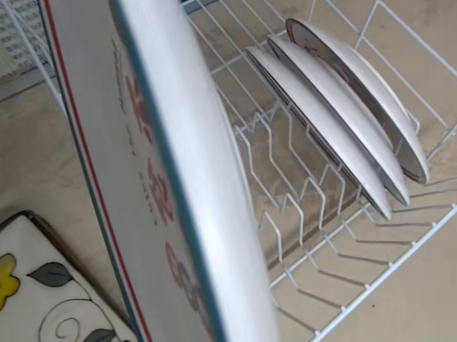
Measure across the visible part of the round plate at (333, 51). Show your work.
Real size ≈ 14.6 cm
Edge pixels: (307, 23), (427, 164)
Apparent size = √((427 − 307)² + (164 − 23)²) = 185 px
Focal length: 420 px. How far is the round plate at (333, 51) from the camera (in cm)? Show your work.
Distance = focal length × real size / apparent size = 420 × 14.6 / 185 = 33.1 cm
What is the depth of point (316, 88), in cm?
31.6
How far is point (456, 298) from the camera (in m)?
0.434
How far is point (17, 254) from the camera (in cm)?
38.8
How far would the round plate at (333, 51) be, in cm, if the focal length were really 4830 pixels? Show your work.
Distance = focal length × real size / apparent size = 4830 × 14.6 / 185 = 381.2 cm
